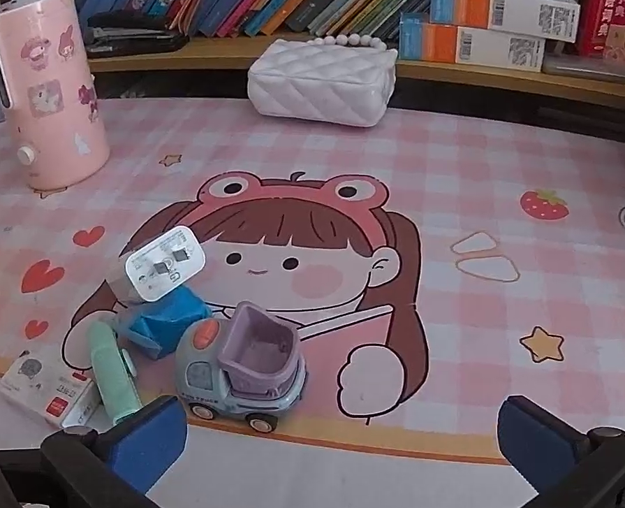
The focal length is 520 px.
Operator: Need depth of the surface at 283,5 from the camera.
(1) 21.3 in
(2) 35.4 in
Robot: 1
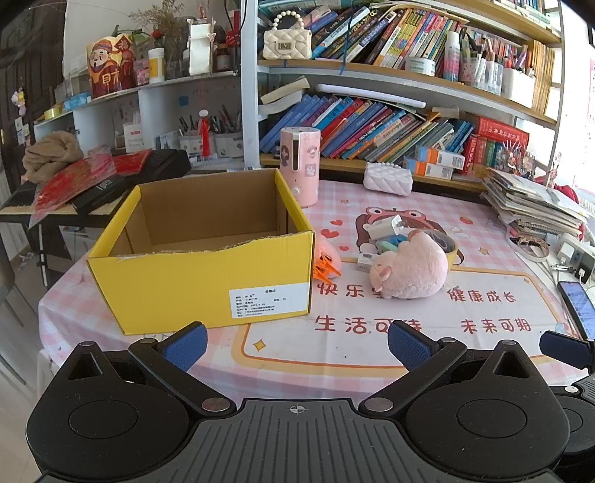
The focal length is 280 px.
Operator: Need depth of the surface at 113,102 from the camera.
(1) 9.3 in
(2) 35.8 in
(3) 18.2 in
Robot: 2
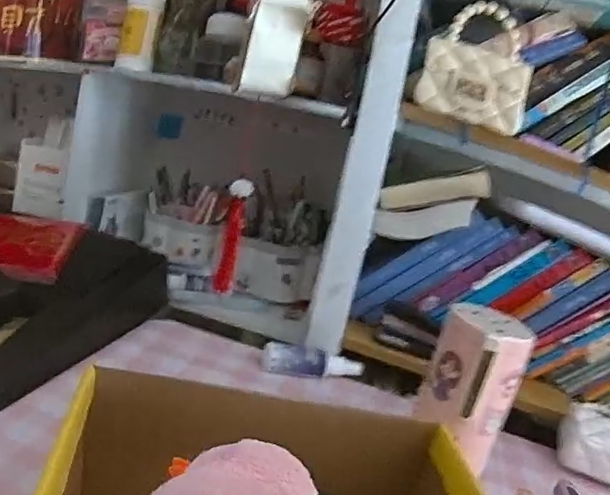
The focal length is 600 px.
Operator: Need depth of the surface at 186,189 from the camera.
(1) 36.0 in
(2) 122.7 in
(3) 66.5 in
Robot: 1
